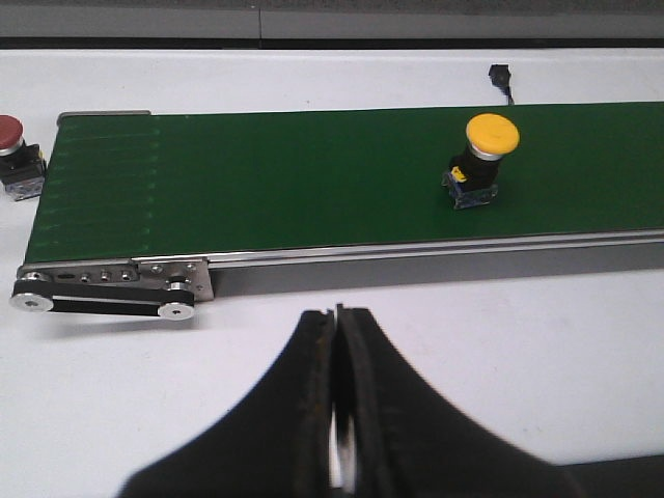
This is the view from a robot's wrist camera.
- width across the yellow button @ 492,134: 4 centimetres
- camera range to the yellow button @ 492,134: 38 centimetres
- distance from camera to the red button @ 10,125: 43 centimetres
